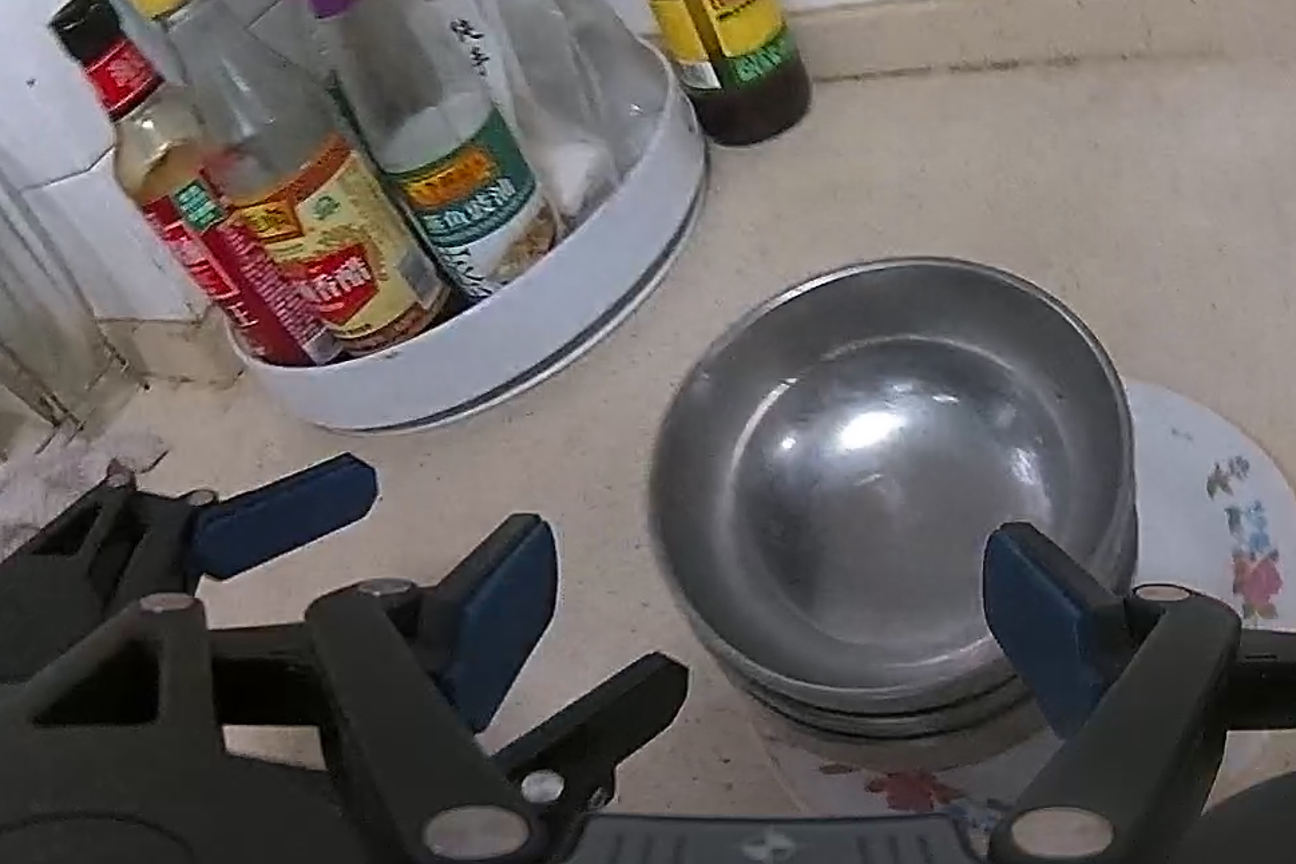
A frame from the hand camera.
**For my lab report, what is the width of the top bowl near (841, 455)?**
Just about 103 mm.

**I want to know how far the top bowl near (841, 455) is from the camera.**
About 235 mm from the camera.

